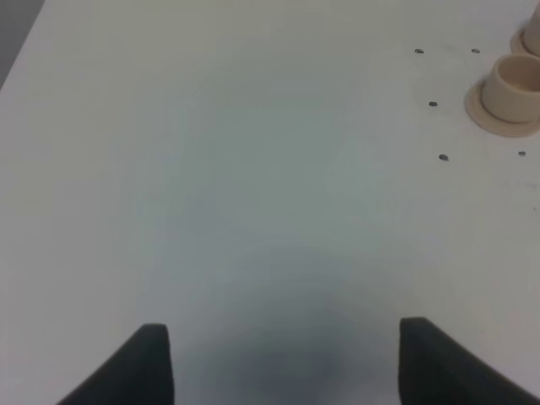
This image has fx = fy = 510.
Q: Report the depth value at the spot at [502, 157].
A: Somewhere near 38.3 cm.
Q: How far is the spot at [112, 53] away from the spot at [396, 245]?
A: Best guess: 28.9 cm.
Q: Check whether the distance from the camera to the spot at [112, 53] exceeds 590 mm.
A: No
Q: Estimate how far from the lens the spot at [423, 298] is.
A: Depth: 30.9 cm.
